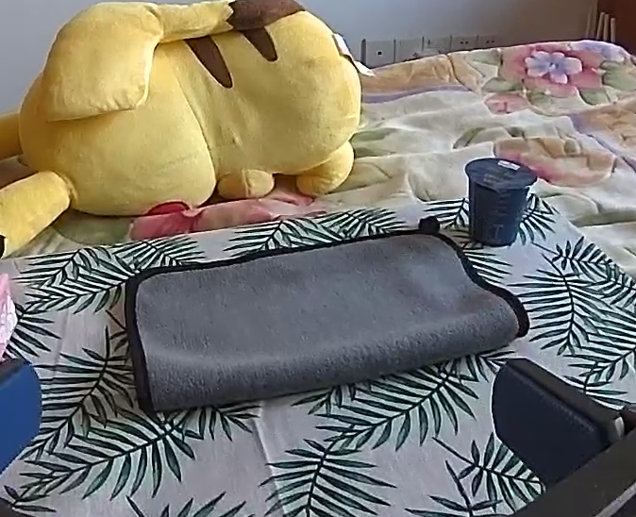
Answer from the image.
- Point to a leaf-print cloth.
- (313, 484)
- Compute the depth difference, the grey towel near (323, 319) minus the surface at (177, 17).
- Around -16.7cm.
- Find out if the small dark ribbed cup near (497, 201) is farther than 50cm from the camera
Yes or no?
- Yes.
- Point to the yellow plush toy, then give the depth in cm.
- (191, 125), 71.6cm
